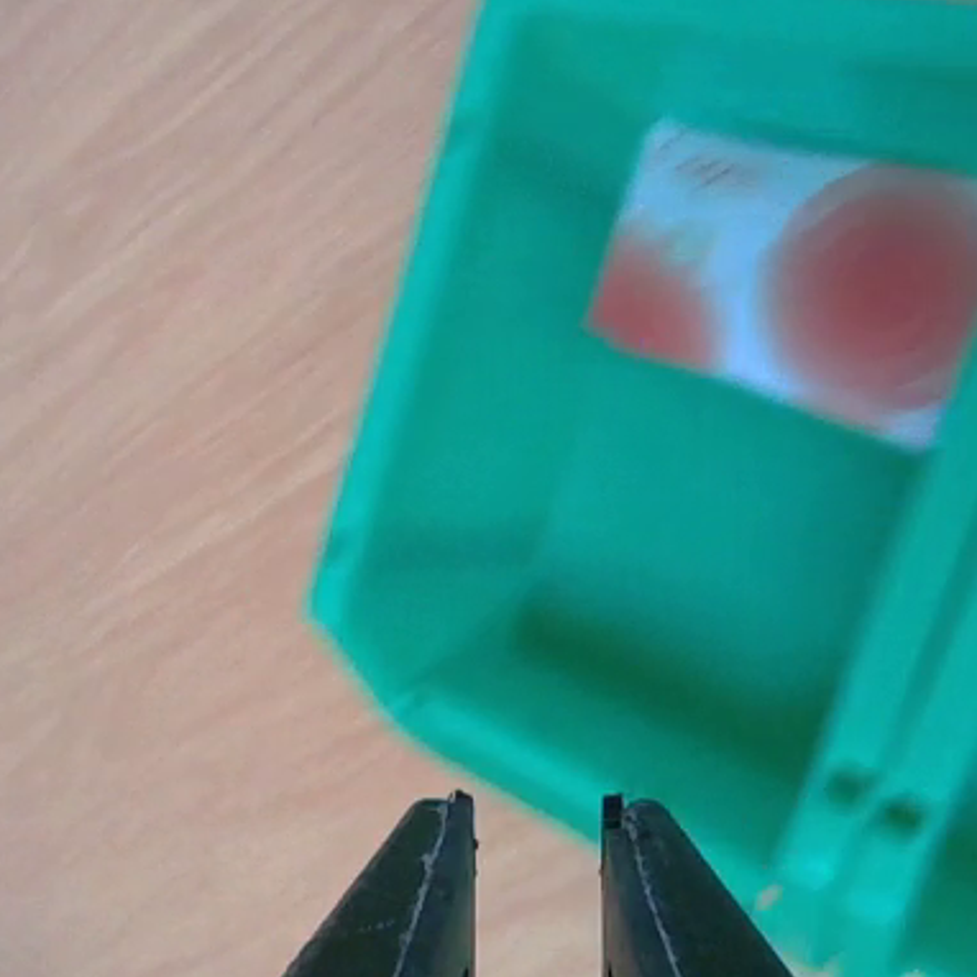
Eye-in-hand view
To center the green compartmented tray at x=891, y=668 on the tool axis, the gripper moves 5.5 centimetres to the right and 2.1 centimetres down.
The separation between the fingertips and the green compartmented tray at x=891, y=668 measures 8.3 centimetres.
